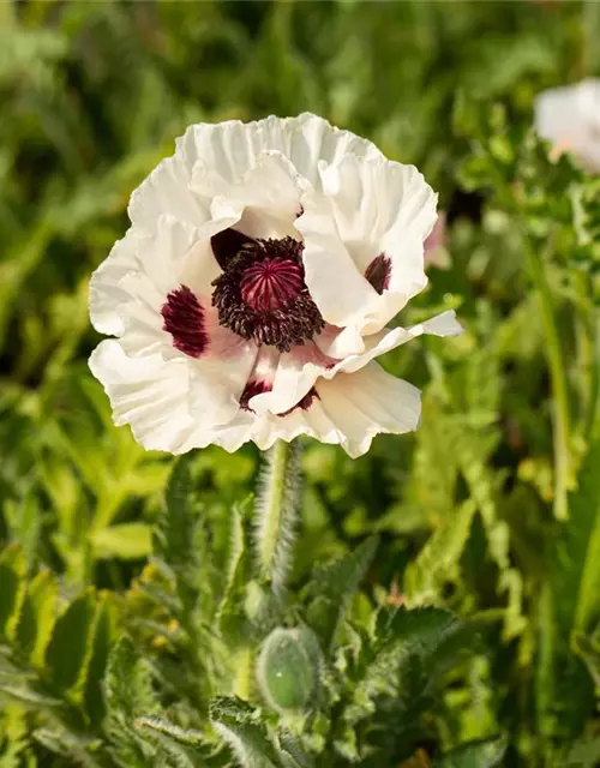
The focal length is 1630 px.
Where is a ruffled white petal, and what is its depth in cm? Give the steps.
Location: (336, 413)
Endpoints: (211, 439), (418, 396)
Size in pixels = √((418 − 211)² + (439 − 396)²) = 211 px
True size ≈ 5.9 cm
Depth = focal length × true size ÷ size in pixels = 1630 × 5.9 ÷ 211 = 45.6 cm
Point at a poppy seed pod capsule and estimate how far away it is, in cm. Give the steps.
Location: (289, 669)
Endpoints: (285, 711), (293, 629)
Size in pixels = √((293 − 285)² + (711 − 629)²) = 82 px
True size ≈ 2.5 cm
Depth = focal length × true size ÷ size in pixels = 1630 × 2.5 ÷ 82 = 49.7 cm
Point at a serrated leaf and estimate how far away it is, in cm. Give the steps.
Location: (100, 658)
Endpoints: (90, 721), (108, 595)
Size in pixels = √((108 − 90)² + (721 − 595)²) = 127 px
True size ≈ 4.4 cm
Depth = focal length × true size ÷ size in pixels = 1630 × 4.4 ÷ 127 = 56.5 cm
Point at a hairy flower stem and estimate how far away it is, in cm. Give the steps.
Location: (557, 389)
Endpoints: (531, 247), (567, 516)
Size in pixels = √((567 − 531)² + (516 − 247)²) = 271 px
True size ≈ 11.0 cm
Depth = focal length × true size ÷ size in pixels = 1630 × 11.0 ÷ 271 = 66.2 cm
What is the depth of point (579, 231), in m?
0.624
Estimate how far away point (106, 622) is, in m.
0.565
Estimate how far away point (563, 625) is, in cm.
60.7
